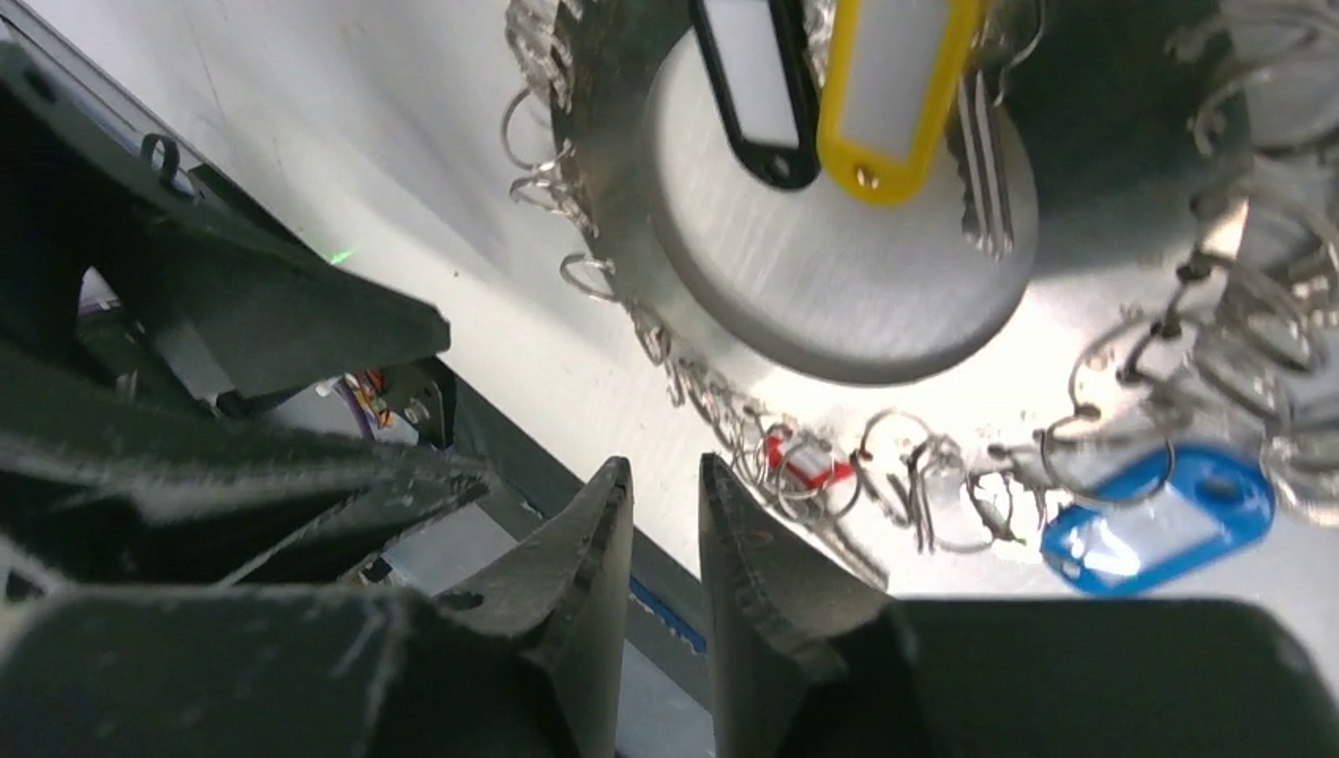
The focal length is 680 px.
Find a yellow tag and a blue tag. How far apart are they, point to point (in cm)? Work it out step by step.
Yellow tag: pixel (899, 38), depth ~ 11.1 cm
Blue tag: pixel (1118, 551), depth ~ 14.5 cm
Offset across the image ~ 11.0 cm
Depth offset = 14.5 - 11.1 = 3.4 cm
Straight-line distance = sqrt(offset across the image**2 + depth offset**2) = sqrt(11.0**2 + 3.4**2) = 11.5 cm
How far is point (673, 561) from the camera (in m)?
0.293
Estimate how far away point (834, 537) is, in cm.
20.8
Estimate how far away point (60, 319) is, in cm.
15.5
